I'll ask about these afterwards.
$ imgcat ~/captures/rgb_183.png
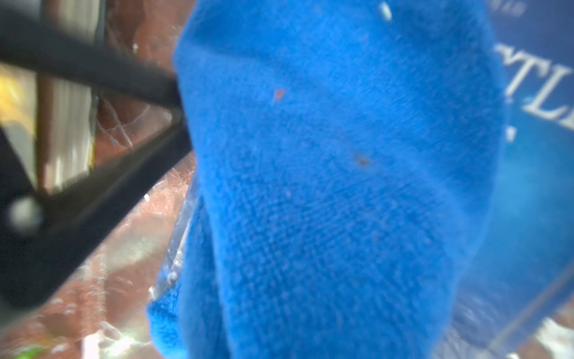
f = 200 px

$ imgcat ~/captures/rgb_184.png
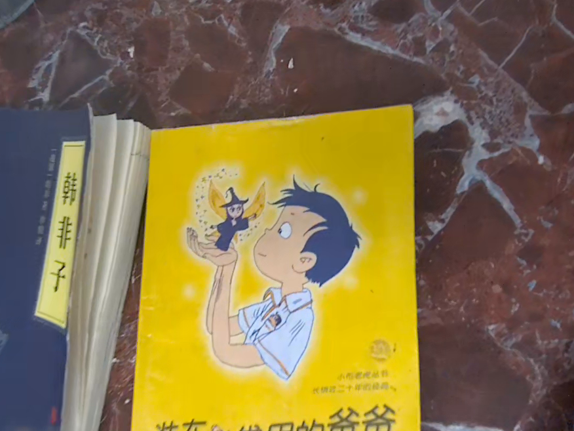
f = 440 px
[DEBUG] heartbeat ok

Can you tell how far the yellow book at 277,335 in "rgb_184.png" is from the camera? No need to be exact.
approximately 223 mm
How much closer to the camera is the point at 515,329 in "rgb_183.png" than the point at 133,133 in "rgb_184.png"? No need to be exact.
170 mm
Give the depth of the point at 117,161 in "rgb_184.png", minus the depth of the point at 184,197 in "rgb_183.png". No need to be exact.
129 mm
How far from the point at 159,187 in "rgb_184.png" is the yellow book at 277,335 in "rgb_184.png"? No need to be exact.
approximately 101 mm
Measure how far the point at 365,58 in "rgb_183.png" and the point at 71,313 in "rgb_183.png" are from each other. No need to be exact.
approximately 239 mm
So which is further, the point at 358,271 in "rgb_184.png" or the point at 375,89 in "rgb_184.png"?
the point at 375,89 in "rgb_184.png"
